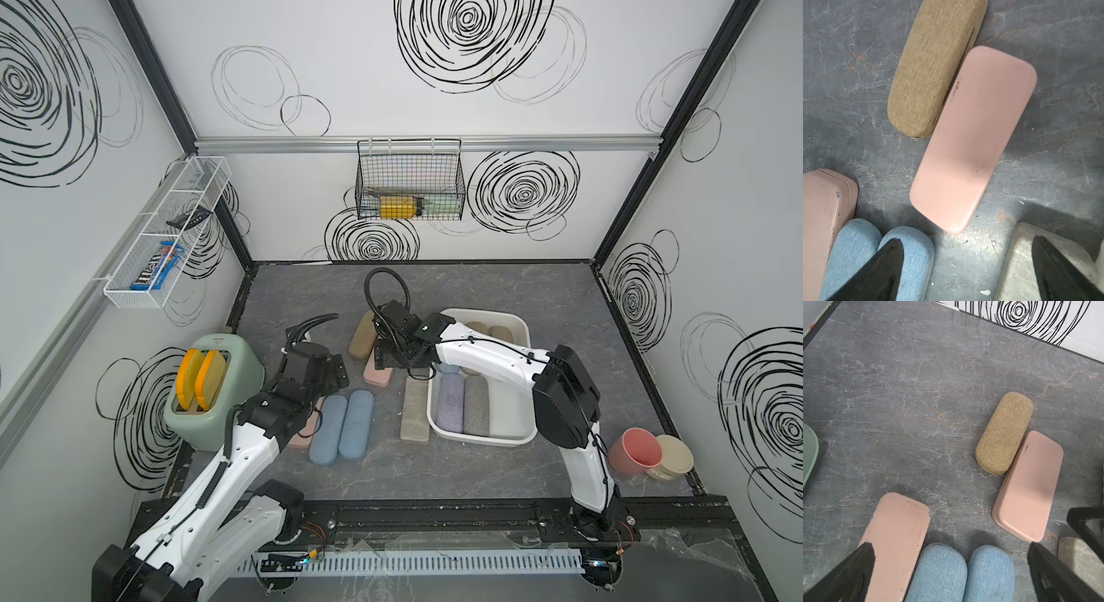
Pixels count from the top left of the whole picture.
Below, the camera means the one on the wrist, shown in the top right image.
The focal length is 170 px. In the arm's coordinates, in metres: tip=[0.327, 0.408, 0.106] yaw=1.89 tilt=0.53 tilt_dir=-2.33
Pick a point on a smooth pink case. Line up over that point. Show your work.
Smooth pink case: at (974, 136)
Where the gripper would land: (991, 200)
Gap right in the image ≈ -0.012 m
Gap up in the image ≈ 0.063 m
Image right, in the arm's axes = (cos(yaw), sin(yaw)) = (cos(1.89), sin(1.89)) = (-0.314, 0.949)
Image up, in the arm's axes = (-sin(yaw), cos(yaw)) = (-0.949, -0.314)
Move = gap right · image right + gap up · image up = -0.012 · (-0.314, 0.949) + 0.063 · (-0.949, -0.314) = (-0.056, -0.031) m
New position = tip + move = (0.327, 0.408) + (-0.056, -0.031) = (0.271, 0.377) m
Length of the move = √((-0.056)² + (-0.031)²) = 0.064 m
Lined up before moving (within 0.02 m)? 0.064 ≥ 0.02, so no
